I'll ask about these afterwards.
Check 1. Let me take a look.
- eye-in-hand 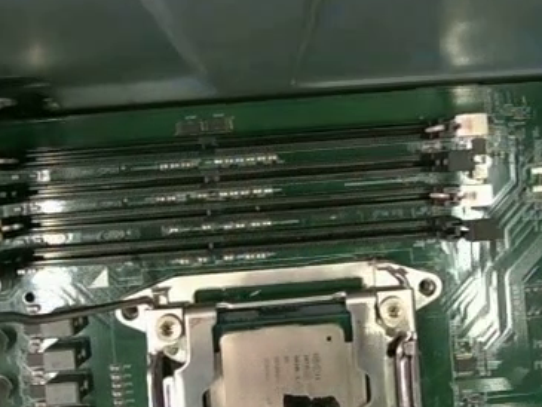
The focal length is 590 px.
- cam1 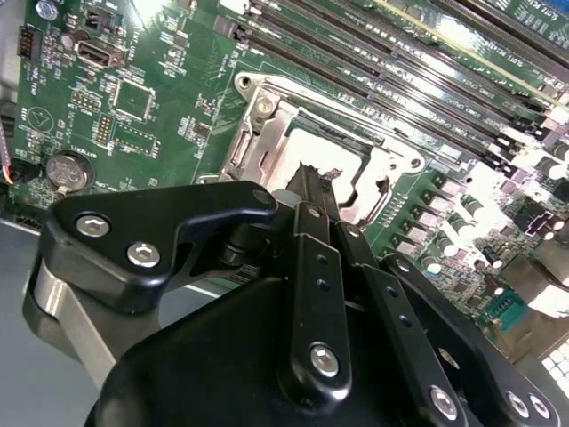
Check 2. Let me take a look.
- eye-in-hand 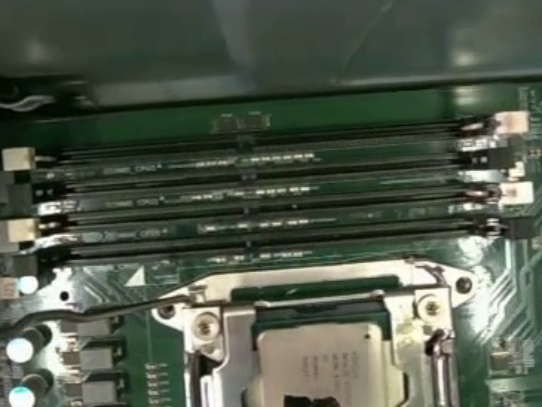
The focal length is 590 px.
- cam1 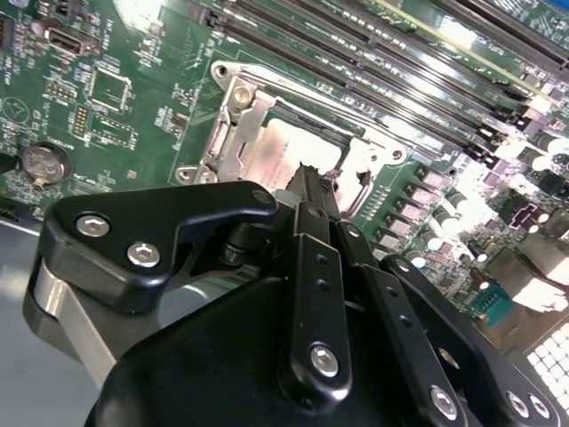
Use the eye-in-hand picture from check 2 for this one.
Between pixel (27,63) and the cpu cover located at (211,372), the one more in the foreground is pixel (27,63).
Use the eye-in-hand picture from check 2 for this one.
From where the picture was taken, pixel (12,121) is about 183 millimeters away.
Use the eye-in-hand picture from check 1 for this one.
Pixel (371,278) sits 186 millimeters from the camera.
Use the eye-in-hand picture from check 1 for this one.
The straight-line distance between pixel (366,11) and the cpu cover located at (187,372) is 123 millimeters.
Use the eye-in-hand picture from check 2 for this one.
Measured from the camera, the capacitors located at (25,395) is 180 millimeters away.
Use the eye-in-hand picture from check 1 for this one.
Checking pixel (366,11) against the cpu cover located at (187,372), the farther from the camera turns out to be the cpu cover located at (187,372).
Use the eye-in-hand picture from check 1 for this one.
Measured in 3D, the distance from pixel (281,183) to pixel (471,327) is 77 millimeters.
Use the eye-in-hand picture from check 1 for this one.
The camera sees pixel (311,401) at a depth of 157 millimeters.
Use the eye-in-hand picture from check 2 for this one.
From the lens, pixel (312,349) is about 180 millimeters away.
